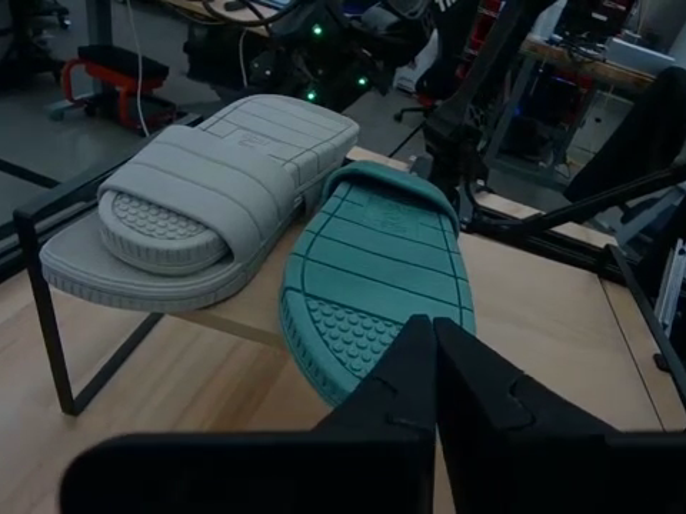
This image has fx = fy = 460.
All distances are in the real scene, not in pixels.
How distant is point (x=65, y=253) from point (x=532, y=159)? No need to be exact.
Approx. 3.5 m
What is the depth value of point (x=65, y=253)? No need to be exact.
Approx. 0.3 m
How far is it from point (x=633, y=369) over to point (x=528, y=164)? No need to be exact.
Approx. 3.0 m
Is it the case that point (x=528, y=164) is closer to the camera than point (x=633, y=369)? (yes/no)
No
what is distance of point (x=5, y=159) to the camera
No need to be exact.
Approx. 2.5 m
